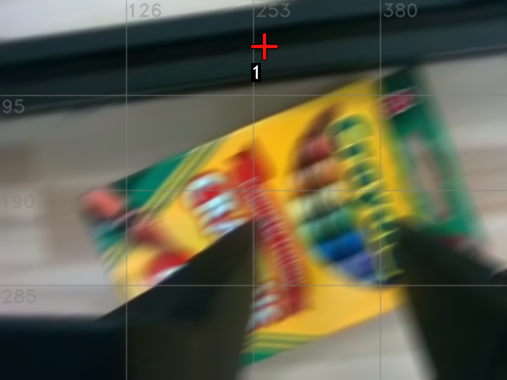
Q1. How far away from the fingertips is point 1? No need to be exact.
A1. 6 centimeters

